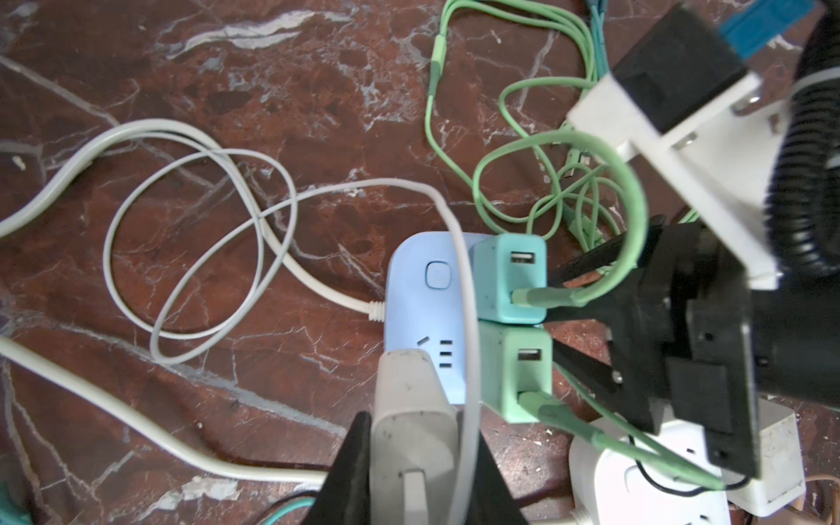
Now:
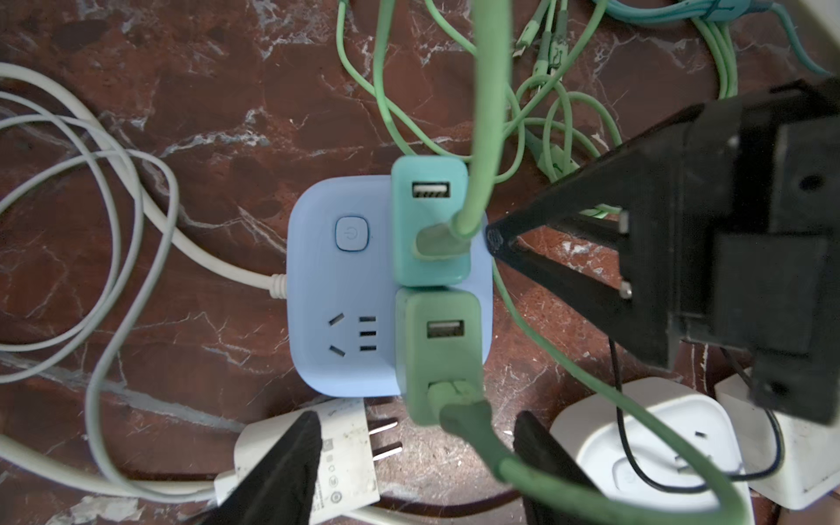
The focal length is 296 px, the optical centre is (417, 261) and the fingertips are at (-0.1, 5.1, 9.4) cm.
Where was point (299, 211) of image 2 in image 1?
[399, 255]
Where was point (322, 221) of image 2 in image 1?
[417, 264]
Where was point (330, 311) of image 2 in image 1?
[419, 334]
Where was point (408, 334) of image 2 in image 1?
[505, 357]
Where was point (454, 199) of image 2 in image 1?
[538, 265]
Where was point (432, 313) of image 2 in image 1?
[522, 343]
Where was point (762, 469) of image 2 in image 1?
[736, 481]
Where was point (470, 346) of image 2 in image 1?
[545, 369]
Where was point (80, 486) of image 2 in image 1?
[197, 464]
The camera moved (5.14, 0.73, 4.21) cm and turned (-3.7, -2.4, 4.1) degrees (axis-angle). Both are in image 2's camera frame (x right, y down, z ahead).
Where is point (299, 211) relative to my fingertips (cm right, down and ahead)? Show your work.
Same point in image 1: (399, 255)
Lens distortion: small
With the camera's turn undone = (399, 255) rotated by (3.7, 2.4, -4.1) degrees = (410, 237)
Shift in x = 410 - 299 = 111 px
Pixels from centre = 410 - 417 = -7 px
Depth = (focal length * move right - pixels from centre * move ahead) / shift = (296 * 5.14 - (-7) * 4.21) / 111 = (1521.44 - (-29.47)) / 111 = 1550.91 / 111 = 14.0 cm
Right of the camera: about -5.6 cm
Down from the camera: about -2.2 cm
Offset = (right, down, depth) - fingertips = (-5.6, -2.2, 14.0) - (-0.1, 5.1, 9.4) = (-5.5, -7.3, 4.6) cm
Between the fingers? no
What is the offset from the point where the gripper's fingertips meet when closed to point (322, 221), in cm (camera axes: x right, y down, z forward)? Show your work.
Same point in image 1: (417, 264)
Lens distortion: small
With the camera's turn undone = (417, 264) rotated by (3.7, 2.4, -4.1) degrees = (429, 244)
Shift in x = 429 - 322 = 107 px
Pixels from centre = 429 - 417 = 12 px
Depth = (focal length * move right - pixels from centre * move ahead) / shift = (296 * 5.14 - 12 * 4.21) / 107 = (1521.44 - 50.52) / 107 = 1470.92 / 107 = 13.7 cm
Right of the camera: about -4.4 cm
Down from the camera: about -1.7 cm
Offset = (right, down, depth) - fingertips = (-4.4, -1.7, 13.7) - (-0.1, 5.1, 9.4) = (-4.3, -6.8, 4.3) cm
Between the fingers? no
